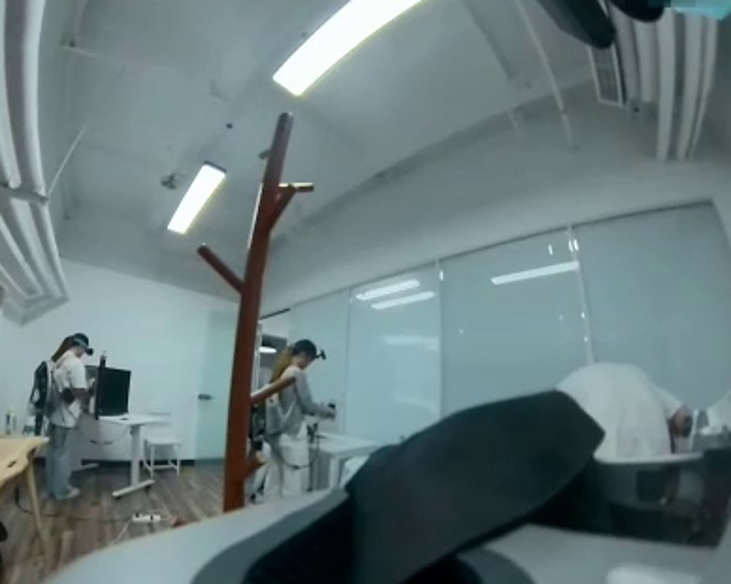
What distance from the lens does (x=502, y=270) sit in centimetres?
239.0

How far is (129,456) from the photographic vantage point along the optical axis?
2.601m

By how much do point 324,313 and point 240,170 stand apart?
2.012 meters

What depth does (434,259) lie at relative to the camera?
112.32 inches

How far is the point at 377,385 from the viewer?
274.9cm

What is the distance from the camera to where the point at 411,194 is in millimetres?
3347

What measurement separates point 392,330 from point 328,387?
1055mm

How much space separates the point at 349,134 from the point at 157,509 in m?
4.071

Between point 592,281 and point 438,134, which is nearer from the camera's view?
point 592,281

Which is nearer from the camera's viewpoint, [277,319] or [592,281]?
[592,281]

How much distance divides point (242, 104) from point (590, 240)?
309.4 centimetres

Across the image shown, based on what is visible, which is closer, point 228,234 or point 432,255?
point 432,255

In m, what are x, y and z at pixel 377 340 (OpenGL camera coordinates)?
(0.132, -0.500, -2.957)

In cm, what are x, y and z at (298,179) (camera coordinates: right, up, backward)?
(-77.5, 135.7, -335.1)

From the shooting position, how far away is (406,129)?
106.45 inches

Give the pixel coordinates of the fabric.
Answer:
(456, 485)

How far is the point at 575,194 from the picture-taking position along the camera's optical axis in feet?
7.055

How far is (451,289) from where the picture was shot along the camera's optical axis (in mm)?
2631
